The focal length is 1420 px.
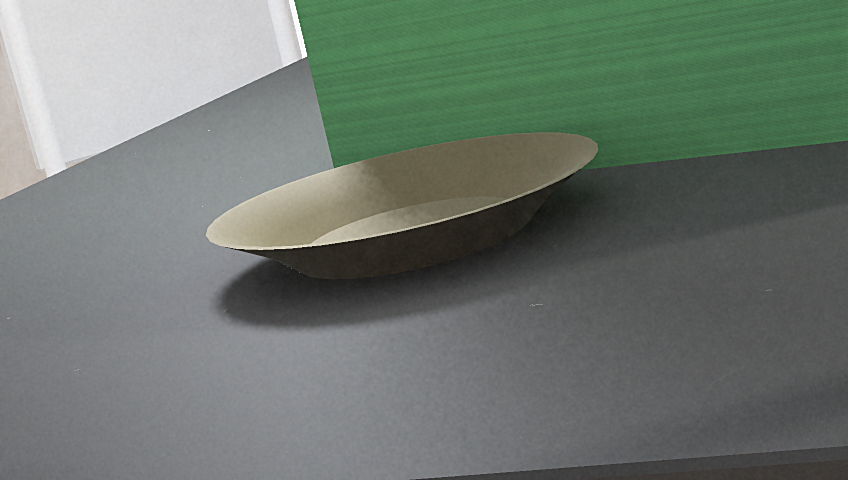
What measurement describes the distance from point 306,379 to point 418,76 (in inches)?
9.29

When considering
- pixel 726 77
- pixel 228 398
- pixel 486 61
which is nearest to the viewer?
pixel 228 398

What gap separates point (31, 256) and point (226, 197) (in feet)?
0.323

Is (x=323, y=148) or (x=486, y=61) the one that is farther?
(x=323, y=148)

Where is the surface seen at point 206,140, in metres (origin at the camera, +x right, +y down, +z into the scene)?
(-0.141, -0.065, 0.919)

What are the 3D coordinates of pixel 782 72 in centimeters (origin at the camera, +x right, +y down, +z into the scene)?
(13.5, -6.3, 53.3)

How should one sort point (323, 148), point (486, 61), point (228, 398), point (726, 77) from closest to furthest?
point (228, 398), point (726, 77), point (486, 61), point (323, 148)

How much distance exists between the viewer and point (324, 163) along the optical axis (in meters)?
0.735

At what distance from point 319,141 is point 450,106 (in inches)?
8.71

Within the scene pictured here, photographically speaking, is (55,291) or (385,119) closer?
(55,291)

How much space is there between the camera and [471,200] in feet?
1.815

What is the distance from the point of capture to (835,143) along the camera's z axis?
0.530 metres

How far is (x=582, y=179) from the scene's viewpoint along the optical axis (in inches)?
22.24

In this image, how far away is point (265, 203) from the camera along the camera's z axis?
56.2 centimetres

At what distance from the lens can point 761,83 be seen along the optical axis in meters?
0.538

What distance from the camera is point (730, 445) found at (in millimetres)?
293

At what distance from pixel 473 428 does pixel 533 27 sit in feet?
0.901

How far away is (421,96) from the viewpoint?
606mm

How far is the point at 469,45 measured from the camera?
58.8 cm

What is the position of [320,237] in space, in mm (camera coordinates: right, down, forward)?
(-40, -1, 548)

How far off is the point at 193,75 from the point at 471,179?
150.8cm

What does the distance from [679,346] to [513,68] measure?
0.813ft

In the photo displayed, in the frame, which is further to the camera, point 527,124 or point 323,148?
point 323,148
